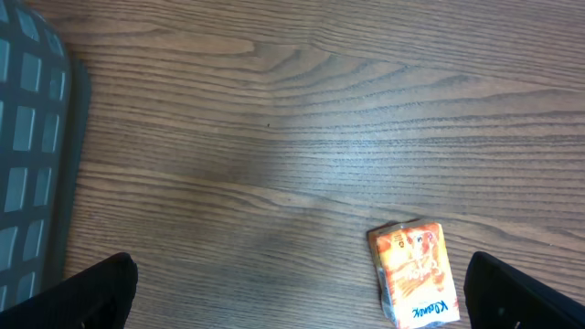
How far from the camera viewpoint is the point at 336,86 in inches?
9.94

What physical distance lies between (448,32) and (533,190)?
15.4cm

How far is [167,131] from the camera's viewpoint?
251 millimetres

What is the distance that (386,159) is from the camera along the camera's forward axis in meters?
0.252

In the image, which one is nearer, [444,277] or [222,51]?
[444,277]

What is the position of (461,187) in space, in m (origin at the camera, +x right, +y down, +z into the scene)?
(0.142, 0.019, 0.252)

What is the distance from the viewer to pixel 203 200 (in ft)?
0.819

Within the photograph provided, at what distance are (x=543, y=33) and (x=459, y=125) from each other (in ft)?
0.361

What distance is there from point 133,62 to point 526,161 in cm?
34.7

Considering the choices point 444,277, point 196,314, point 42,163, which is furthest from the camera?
point 196,314

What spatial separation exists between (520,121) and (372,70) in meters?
0.135

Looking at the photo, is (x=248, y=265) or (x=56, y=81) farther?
(x=248, y=265)

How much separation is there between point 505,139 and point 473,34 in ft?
0.311

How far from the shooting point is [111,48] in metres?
0.252

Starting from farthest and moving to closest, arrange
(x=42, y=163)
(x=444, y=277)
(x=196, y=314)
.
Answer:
1. (x=196, y=314)
2. (x=444, y=277)
3. (x=42, y=163)

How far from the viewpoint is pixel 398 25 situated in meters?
0.254

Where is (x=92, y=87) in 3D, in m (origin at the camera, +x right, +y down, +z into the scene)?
(-0.172, -0.067, 0.251)

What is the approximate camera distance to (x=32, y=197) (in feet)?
0.624

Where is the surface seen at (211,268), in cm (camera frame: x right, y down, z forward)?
(-6.9, 8.6, 24.9)

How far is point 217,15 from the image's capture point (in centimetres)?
25.3

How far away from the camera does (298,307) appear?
0.249 metres

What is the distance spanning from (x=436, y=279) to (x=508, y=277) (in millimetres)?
161

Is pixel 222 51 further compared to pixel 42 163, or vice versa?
pixel 222 51
